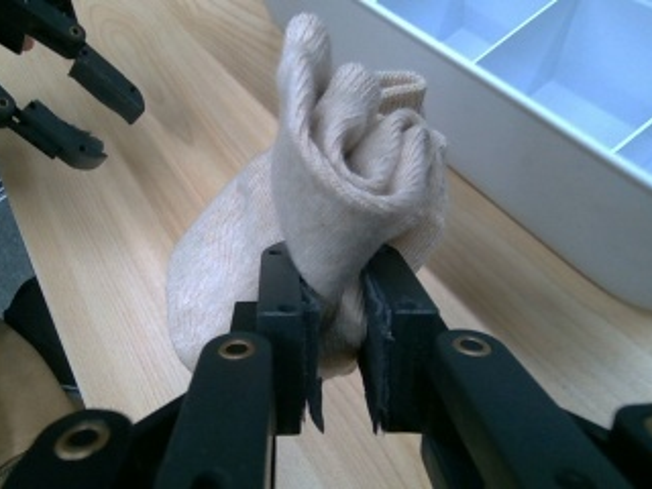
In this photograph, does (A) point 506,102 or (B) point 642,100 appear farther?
(B) point 642,100

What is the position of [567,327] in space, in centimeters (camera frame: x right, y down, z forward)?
(9.8, 3.4, 18.9)

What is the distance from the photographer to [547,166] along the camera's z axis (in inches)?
6.16

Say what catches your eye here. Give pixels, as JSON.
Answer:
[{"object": "sock", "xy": [337, 192]}]

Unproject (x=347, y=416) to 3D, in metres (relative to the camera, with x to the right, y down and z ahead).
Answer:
(0.009, 0.074, 0.190)

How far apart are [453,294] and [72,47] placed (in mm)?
220

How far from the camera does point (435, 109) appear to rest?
0.635ft

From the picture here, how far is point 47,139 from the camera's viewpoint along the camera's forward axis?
0.652ft

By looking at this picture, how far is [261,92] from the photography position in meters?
0.279

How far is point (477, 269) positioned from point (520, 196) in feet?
0.124

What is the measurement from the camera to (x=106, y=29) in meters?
0.345

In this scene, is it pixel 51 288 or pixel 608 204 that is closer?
pixel 608 204

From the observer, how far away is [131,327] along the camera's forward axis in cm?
22.8

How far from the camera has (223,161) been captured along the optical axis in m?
0.262

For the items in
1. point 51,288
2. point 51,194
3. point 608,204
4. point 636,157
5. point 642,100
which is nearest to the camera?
point 608,204

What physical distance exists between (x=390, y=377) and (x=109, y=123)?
0.973ft

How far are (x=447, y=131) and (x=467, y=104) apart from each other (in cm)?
3.1

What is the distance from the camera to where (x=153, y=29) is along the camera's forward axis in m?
0.331
